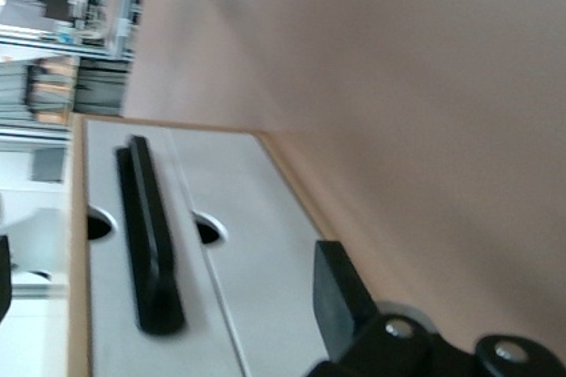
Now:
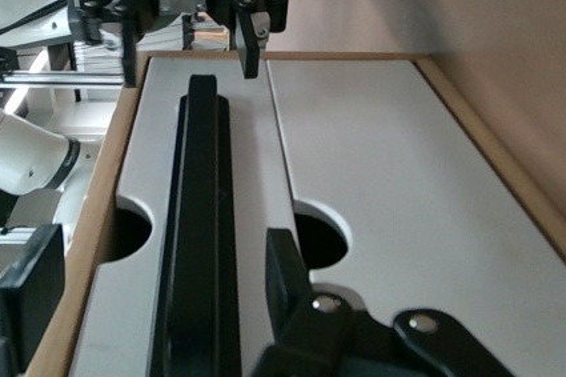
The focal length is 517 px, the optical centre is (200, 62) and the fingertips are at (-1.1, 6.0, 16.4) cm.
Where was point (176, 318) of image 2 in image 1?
[158, 255]
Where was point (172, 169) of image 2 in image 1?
[121, 193]
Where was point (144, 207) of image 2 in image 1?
[106, 214]
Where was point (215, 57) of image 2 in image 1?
[131, 123]
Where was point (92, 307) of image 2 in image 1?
[92, 261]
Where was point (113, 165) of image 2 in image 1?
[82, 189]
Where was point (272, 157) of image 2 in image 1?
[177, 189]
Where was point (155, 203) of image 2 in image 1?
[112, 212]
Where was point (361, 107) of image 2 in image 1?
[226, 162]
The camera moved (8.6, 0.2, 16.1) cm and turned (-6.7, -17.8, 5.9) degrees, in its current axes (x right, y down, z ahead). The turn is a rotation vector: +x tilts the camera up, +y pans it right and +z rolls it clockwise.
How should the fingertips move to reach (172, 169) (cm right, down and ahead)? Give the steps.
Same point in image 1: (121, 193)
Lens distortion: small
Corrected for the turn = (121, 193) rotated by (6.7, 17.8, -5.9) degrees = (293, 129)
Parallax in x = 293 - 172 = 121 px
Pixels from centre = 293 - 200 = 93 px
Depth = (focal length * move right - pixels from centre * move ahead) / parallax = (517 * 8.6 - 93 * 16.1) / 121 = (4446.2 - 1497.3) / 121 = 2948.9 / 121 = 24.4 cm
Right of the camera = (x - centre x) * depth / focal length = (172 - 200) * 24.4 / 517 = -1.3 cm
Down from the camera = (y - centre y) * depth / focal length = (169 - 62) * 24.4 / 517 = 5.0 cm
Offset = (right, down, depth) - fingertips = (-1.3, 5.0, 24.4) - (-1.1, 6.0, 16.4) = (-0.2, -1.0, 8.0) cm
If I closed now, would that point be between the fingertips? no
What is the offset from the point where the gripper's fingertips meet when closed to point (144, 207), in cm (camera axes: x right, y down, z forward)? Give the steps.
Same point in image 1: (106, 214)
Lens distortion: small
Corrected for the turn = (106, 214) rotated by (6.7, 17.8, -5.9) degrees = (281, 150)
Parallax in x = 281 - 144 = 137 px
Pixels from centre = 281 - 200 = 81 px
Depth = (focal length * move right - pixels from centre * move ahead) / parallax = (517 * 8.6 - 81 * 16.1) / 137 = (4446.2 - 1304.1) / 137 = 3142.1 / 137 = 22.9 cm
Right of the camera = (x - centre x) * depth / focal length = (144 - 200) * 22.9 / 517 = -2.5 cm
Down from the camera = (y - centre y) * depth / focal length = (207 - 62) * 22.9 / 517 = 6.4 cm
Offset = (right, down, depth) - fingertips = (-2.5, 6.4, 22.9) - (-1.1, 6.0, 16.4) = (-1.4, 0.4, 6.5) cm
If I closed now, would that point be between the fingertips? no
